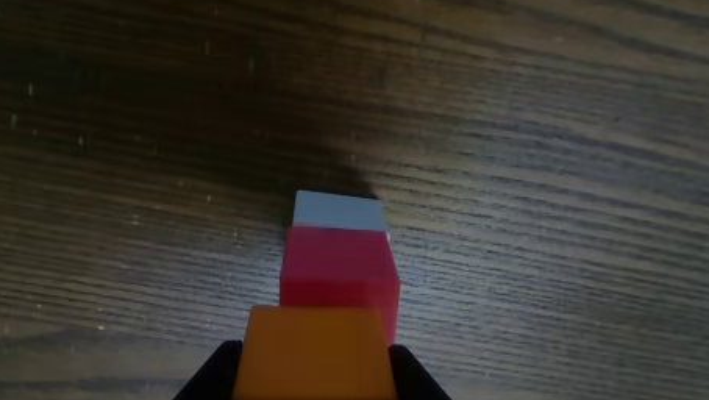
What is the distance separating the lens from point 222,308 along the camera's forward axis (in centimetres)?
16.5

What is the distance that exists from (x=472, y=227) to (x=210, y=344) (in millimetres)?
95

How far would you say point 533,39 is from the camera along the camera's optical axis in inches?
5.75

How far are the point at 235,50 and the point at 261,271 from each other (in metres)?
0.069

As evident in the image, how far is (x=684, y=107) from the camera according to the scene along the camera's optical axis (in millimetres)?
156

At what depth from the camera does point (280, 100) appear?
0.477 ft

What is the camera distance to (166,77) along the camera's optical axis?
141 millimetres

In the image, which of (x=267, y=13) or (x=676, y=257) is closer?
(x=267, y=13)

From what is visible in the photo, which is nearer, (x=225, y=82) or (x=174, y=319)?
(x=225, y=82)

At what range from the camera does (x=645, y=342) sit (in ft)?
0.594

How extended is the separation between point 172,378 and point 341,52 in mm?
124

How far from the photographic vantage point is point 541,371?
18.2 cm

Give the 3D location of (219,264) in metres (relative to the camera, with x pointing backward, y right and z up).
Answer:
(-0.160, -0.044, -0.021)

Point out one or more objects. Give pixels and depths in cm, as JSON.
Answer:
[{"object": "grey cube", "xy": [342, 211], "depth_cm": 14.5}, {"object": "red cube", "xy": [342, 280], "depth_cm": 10.9}, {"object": "orange cube", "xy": [311, 372], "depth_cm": 8.1}]

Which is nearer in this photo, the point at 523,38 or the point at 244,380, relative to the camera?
the point at 244,380

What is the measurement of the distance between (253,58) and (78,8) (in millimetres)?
51

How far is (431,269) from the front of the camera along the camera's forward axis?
16.6 centimetres

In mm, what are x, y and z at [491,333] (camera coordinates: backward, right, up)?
(-176, 45, -45)
